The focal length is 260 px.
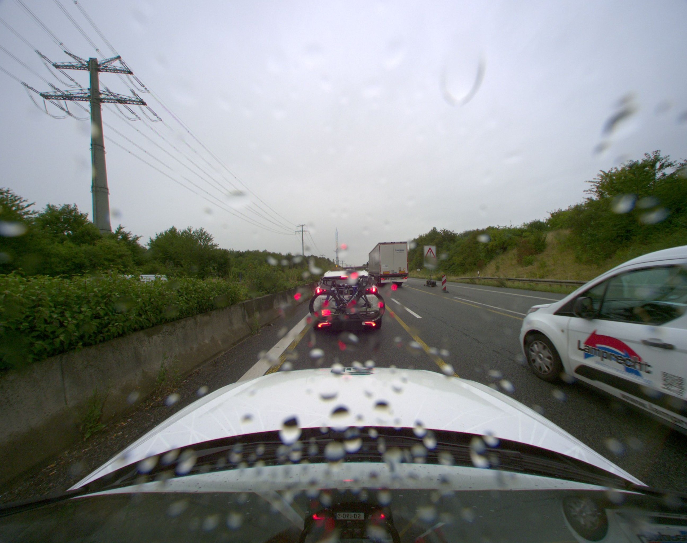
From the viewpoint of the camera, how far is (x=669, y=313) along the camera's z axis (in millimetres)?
2347

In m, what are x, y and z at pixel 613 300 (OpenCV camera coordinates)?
(2.73, 0.31, 2.65)

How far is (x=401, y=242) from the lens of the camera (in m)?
22.7

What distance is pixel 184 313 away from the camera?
164 inches

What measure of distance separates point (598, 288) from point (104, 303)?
17.9ft

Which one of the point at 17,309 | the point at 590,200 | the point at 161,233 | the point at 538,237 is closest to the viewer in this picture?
the point at 17,309

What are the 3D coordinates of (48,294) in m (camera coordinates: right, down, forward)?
(-2.76, 0.22, 2.37)

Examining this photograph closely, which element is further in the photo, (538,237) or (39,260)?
(538,237)

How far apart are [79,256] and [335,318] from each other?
2854 centimetres

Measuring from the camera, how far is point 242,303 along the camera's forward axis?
20.6ft

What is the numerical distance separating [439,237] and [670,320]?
5841 centimetres

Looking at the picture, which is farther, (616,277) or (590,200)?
(590,200)

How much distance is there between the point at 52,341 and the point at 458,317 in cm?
849

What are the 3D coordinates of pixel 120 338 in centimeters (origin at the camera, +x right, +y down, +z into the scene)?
(-267, 79, 301)

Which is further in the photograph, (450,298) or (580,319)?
(450,298)

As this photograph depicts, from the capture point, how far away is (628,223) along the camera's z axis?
767 inches

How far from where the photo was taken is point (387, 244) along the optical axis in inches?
894

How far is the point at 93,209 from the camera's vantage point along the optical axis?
72.3m

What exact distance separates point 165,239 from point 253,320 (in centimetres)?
4582

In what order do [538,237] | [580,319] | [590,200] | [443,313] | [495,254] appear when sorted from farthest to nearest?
[495,254], [538,237], [590,200], [443,313], [580,319]

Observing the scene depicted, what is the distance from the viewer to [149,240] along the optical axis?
46675mm

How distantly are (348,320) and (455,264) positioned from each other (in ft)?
134

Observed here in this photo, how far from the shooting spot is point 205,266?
42.7m
